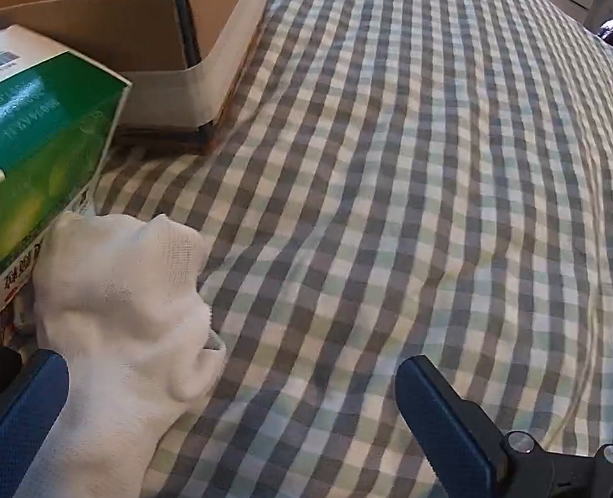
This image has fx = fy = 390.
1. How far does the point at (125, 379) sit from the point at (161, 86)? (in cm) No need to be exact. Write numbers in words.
Thirteen centimetres.
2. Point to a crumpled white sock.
(125, 356)
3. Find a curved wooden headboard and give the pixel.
Not visible.
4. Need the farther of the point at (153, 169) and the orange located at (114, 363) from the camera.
Orange not found.
